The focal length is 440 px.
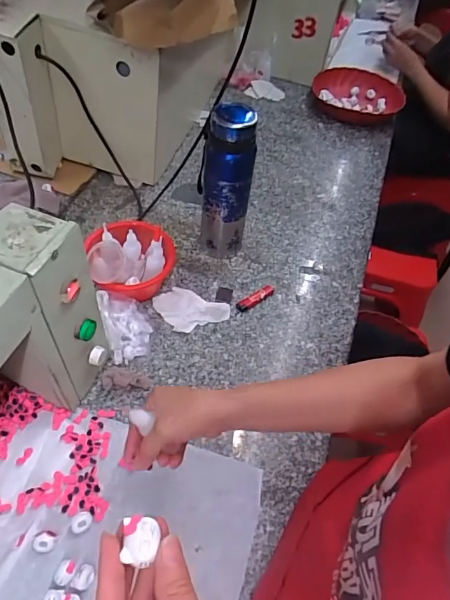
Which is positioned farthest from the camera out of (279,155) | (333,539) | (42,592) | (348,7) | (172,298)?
(348,7)

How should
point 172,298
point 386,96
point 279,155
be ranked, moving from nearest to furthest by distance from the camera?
point 172,298, point 279,155, point 386,96

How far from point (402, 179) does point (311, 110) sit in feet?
1.307

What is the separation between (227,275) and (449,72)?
102.0 centimetres

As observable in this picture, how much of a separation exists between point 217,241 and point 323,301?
22.2 centimetres

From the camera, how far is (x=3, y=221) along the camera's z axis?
457mm

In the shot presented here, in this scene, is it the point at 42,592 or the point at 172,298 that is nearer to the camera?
the point at 42,592

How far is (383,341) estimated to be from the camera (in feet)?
3.392

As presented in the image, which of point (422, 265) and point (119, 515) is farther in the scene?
point (422, 265)

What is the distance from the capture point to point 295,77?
4.169 feet

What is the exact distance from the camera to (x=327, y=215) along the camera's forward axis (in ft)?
3.109

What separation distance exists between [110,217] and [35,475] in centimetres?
50.8

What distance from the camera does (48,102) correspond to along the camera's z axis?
82.8cm

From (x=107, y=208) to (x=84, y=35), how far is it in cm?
30.3

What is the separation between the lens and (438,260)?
1.275 meters

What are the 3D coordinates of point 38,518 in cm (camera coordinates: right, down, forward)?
(-22.9, 26.9, 54.5)

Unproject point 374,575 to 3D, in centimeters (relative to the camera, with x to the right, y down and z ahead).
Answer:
(8.4, 15.5, 25.0)

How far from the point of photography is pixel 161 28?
689mm

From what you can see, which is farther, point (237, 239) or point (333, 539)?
point (237, 239)

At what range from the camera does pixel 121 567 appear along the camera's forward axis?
247 millimetres

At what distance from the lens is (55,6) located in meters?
0.778

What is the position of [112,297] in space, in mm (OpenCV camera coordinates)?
(-185, -4, 726)

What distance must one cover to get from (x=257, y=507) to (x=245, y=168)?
19.31 inches
